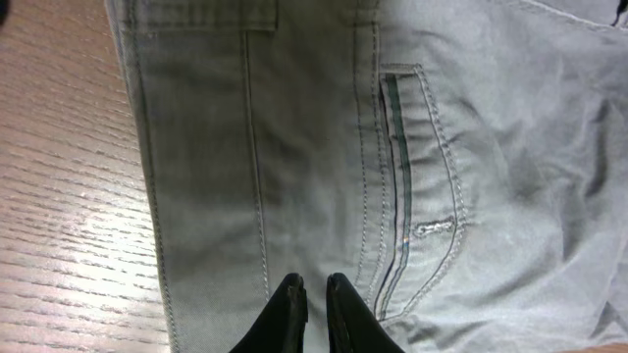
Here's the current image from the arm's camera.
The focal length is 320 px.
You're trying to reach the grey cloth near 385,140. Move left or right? right
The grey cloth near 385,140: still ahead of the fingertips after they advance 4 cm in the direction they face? yes
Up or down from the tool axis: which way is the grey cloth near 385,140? up
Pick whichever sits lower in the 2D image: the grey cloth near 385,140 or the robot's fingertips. the robot's fingertips
